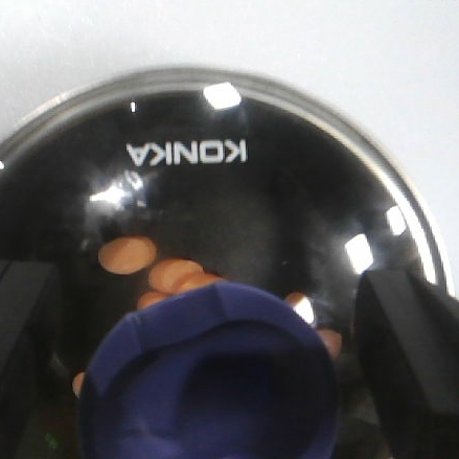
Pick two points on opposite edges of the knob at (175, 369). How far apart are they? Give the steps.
True size ~ 4.3 cm
Endpoints: (87, 369), (334, 369)
Size in the image = 334 - 87 = 247 px
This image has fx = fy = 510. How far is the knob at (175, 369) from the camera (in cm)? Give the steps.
Depth = focal length * true size / size in the image = 510 * 4.3 / 247 = 8.9 cm
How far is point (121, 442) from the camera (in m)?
0.09
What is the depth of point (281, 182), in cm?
23.7
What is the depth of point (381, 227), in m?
0.24
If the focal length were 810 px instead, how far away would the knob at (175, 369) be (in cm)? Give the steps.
Depth = focal length * true size / size in the image = 810 * 4.3 / 247 = 14.1 cm
